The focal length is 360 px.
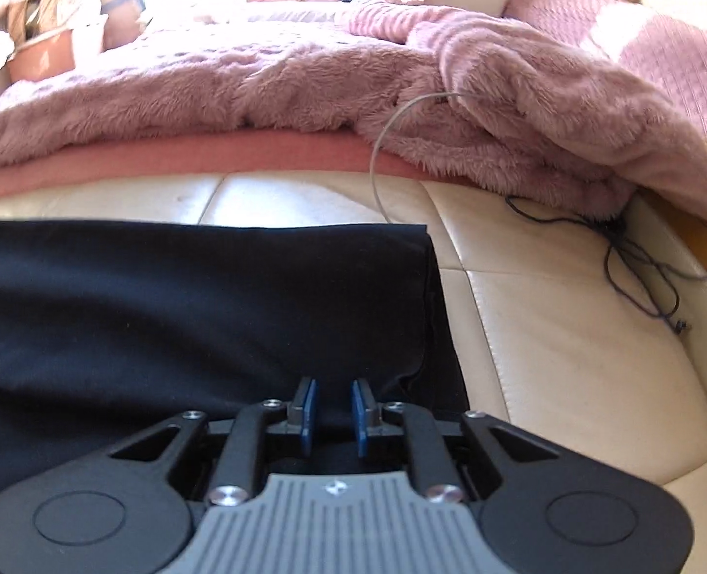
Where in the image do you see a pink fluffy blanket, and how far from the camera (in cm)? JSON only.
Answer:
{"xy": [245, 87], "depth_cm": 36.8}

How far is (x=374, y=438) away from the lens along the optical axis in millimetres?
90

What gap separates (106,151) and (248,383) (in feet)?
1.358

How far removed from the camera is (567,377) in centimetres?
19.0

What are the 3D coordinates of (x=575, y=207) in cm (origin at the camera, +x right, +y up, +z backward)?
(24.3, 8.9, -34.0)

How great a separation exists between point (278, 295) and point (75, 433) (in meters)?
0.114

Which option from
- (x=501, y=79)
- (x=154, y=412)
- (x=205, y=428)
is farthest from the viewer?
(x=501, y=79)

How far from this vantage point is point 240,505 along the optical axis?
50mm

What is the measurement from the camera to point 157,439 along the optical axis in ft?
0.238

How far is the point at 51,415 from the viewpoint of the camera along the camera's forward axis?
11.3cm

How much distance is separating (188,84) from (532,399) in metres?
0.468

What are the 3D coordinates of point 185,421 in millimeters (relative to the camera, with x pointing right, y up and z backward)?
(-42, -34, -80)

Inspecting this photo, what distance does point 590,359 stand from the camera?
0.201 metres

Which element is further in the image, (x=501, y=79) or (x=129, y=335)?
(x=501, y=79)

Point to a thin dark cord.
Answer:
(636, 258)

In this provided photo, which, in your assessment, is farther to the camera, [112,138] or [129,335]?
[112,138]

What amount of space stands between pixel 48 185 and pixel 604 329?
0.603 metres

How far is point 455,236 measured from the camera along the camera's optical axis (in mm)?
282

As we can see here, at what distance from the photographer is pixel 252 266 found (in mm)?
165
